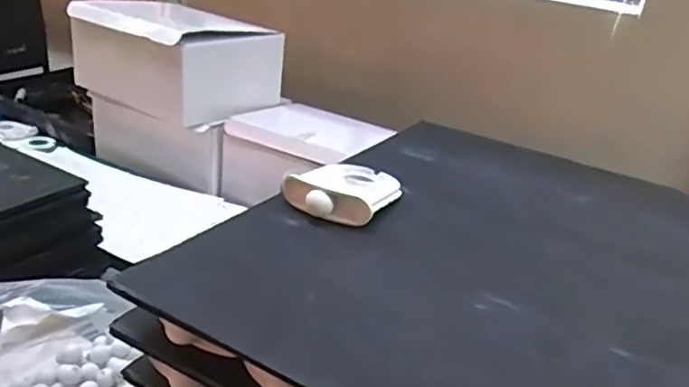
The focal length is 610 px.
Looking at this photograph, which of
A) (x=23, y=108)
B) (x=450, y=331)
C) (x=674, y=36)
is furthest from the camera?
(x=674, y=36)

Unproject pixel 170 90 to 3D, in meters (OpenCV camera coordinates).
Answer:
(-0.241, -0.142, 0.848)

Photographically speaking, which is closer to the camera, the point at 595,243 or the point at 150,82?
the point at 595,243

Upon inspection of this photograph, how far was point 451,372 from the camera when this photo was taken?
24.6cm

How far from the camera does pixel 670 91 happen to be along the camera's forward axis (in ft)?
4.31

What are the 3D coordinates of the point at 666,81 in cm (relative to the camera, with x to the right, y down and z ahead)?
(69.5, -24.1, 131.8)

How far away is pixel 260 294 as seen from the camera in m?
0.28

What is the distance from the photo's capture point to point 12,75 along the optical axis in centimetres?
119.9

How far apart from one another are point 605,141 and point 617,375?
117.1 centimetres

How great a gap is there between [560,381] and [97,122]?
2.849ft

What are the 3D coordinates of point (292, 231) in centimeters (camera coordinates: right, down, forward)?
(-2.9, 2.1, 34.3)

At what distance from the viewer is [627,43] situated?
138.8 centimetres

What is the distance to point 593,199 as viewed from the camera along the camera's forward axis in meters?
0.43

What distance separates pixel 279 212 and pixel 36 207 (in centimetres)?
35.6

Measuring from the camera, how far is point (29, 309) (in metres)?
0.41

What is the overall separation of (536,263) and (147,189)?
0.72 meters

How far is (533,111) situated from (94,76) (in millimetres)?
947

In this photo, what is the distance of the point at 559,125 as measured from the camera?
53.90 inches

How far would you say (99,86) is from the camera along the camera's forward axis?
91.4cm

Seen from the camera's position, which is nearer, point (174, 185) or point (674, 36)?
point (174, 185)

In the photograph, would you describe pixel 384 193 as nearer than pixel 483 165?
Yes

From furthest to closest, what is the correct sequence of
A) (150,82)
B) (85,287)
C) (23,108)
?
1. (23,108)
2. (150,82)
3. (85,287)

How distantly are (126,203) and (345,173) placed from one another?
505 millimetres
